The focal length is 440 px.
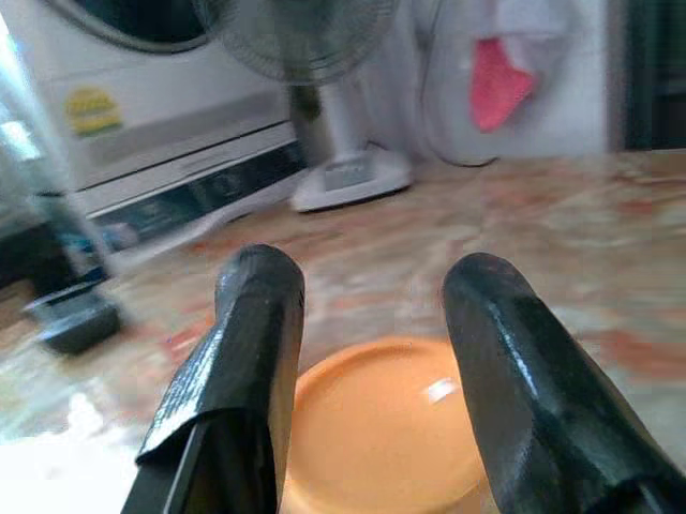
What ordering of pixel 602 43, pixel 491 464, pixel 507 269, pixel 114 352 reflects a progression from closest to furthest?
pixel 491 464
pixel 507 269
pixel 114 352
pixel 602 43

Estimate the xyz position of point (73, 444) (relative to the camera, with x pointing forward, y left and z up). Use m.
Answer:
(0.357, 0.226, -0.159)

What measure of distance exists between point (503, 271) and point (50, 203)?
111.9cm

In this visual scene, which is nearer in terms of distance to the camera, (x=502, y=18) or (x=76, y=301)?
(x=76, y=301)

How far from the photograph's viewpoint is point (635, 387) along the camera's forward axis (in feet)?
0.889

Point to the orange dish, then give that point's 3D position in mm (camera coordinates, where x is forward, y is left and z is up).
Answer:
(386,429), at (227, -21, -93)

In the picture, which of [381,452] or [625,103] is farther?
[625,103]

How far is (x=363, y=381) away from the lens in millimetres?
267

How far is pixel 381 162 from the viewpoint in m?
0.846

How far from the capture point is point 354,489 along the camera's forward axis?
190mm

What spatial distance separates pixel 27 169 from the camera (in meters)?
0.955

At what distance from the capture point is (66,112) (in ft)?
2.594

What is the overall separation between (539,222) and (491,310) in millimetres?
505

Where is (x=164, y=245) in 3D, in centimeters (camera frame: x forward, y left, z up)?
(94.0, 39.3, 1.7)

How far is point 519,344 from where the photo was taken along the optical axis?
6.8cm

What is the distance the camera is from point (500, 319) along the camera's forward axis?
0.075m

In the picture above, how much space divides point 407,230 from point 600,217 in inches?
9.41

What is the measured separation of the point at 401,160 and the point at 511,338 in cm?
83.1
